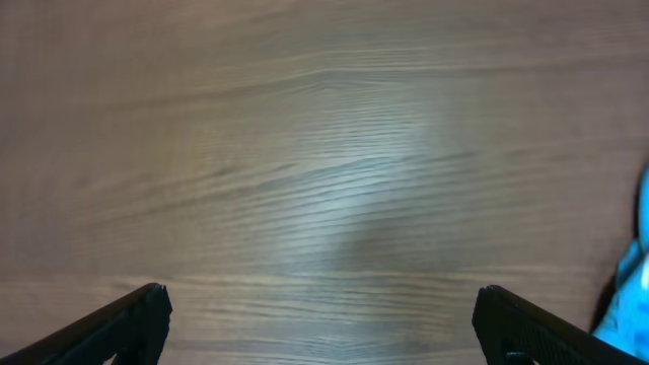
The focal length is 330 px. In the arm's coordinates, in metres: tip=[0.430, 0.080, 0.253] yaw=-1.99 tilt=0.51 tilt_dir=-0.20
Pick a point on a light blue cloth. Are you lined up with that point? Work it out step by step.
Light blue cloth: pixel (623, 330)
Spot straight below the gripper: (352, 230)
Error right in the image: about 0.235 m
Error up in the image: about -0.080 m
Image right, in the arm's axes = (cos(yaw), sin(yaw)) = (cos(-1.99), sin(-1.99)) = (-0.407, -0.913)
Image up, in the arm's axes = (-sin(yaw), cos(yaw)) = (0.913, -0.407)
Move = error right * image right + error up * image up = 0.235 * (-0.407, -0.913) + (-0.080) * (0.913, -0.407) = (-0.169, -0.182) m
New position = tip + move = (0.430, 0.080) + (-0.169, -0.182) = (0.261, -0.102) m
Distance to move = sqrt((-0.169)^2 + (-0.182)^2) = 0.248 m
Lined up (within 0.02 m)? 0.248 >= 0.02, so no
